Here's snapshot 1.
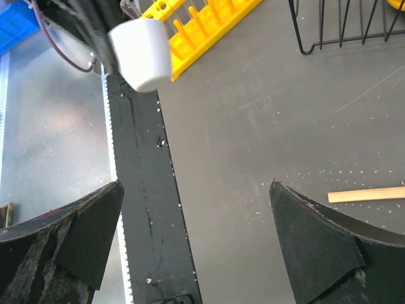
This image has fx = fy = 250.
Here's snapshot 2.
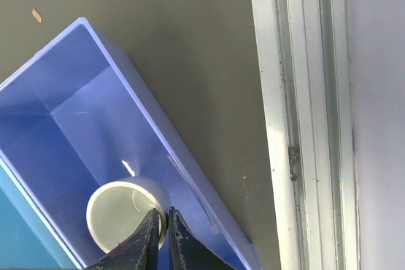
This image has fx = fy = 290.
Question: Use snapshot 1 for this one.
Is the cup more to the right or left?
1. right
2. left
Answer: 2.

